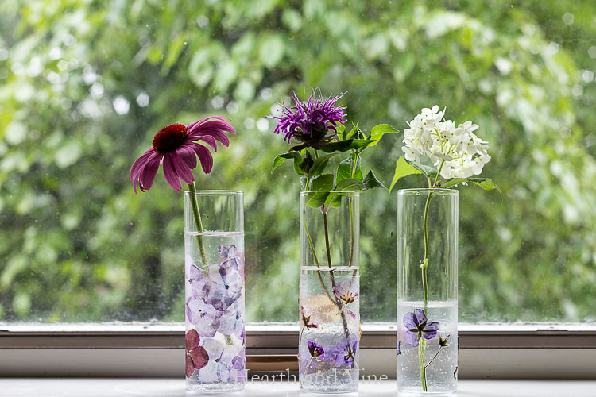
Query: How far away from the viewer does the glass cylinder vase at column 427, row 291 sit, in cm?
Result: 86.7
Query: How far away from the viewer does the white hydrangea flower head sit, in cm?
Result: 86.4
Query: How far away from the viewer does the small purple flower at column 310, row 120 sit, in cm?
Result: 84.8
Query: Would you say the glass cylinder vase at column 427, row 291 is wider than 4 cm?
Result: Yes
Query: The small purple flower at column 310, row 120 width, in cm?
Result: 6.6
